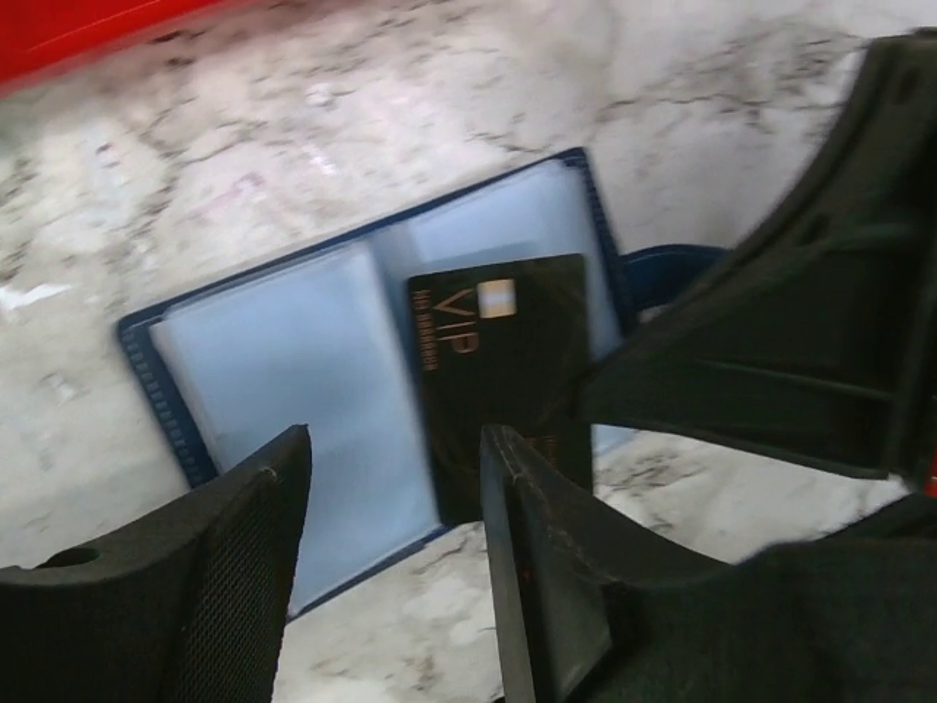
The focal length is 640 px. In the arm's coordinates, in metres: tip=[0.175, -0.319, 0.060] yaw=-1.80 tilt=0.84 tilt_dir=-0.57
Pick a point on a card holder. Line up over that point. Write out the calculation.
Card holder: pixel (297, 352)
Spot straight below the gripper: (345, 405)
Offset right in the image ≈ -0.013 m
Offset up in the image ≈ 0.016 m
Image right, in the arm's axes = (cos(yaw), sin(yaw)) = (cos(-1.80), sin(-1.80)) = (-0.227, -0.974)
Image up, in the arm's axes = (-sin(yaw), cos(yaw)) = (0.974, -0.227)
Move = offset right × image right + offset up × image up = -0.013 × (-0.227, -0.974) + 0.016 × (0.974, -0.227) = (0.019, 0.009) m
New position = tip + move = (0.175, -0.319) + (0.019, 0.009) = (0.194, -0.310) m
Distance to move = √(0.019² + 0.009²) = 0.021 m
Lined up already (within 0.02 m)? 0.021 ≥ 0.02, so no
